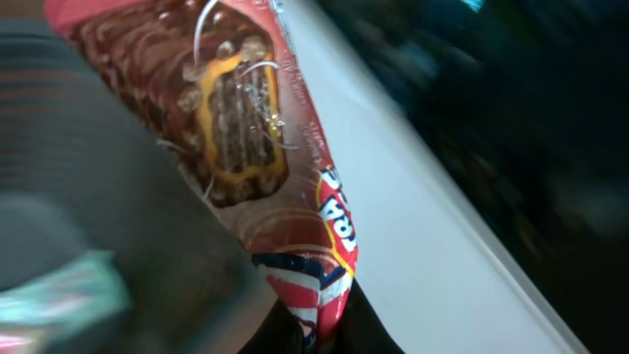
What depth would a depth sensor at the camera report for pixel [62, 181] (cm)? No need to be exact. Tell me briefly. Answer: 39 centimeters from the camera.
Checking: how far is pixel [135, 207] from my camera right now (cm)? No need to be exact. Tell me briefly. Answer: It's 38 centimeters away.
Say which is more distant from the camera: pixel [456, 270] or pixel [292, 23]. Tell me briefly. Answer: Pixel [456, 270].
what is distance of pixel [505, 334] to the camera
(Unit: cm) No need to be exact. Tell me briefly. Answer: 65 centimeters.
How far apart are pixel [505, 334] and pixel [135, 207] in real space, point to point (cm)? No need to be exact. Tell me briefly. Answer: Looks like 73 centimeters.
what is distance of pixel [410, 339] to the camera
(Unit: cm) No need to be exact. Tell me briefly. Answer: Its depth is about 74 centimeters.
If you measured straight from pixel [292, 23] to pixel [410, 339] with a ruler, what would you get (cm)? No need to be exact. Tell me briefly. Answer: Looks like 72 centimeters.
I need the actual distance from pixel [54, 117] to pixel [456, 270], not the on-screen one. (Unit: cm) No need to be exact. Tell me briefly. Answer: Somewhere around 67 centimeters.
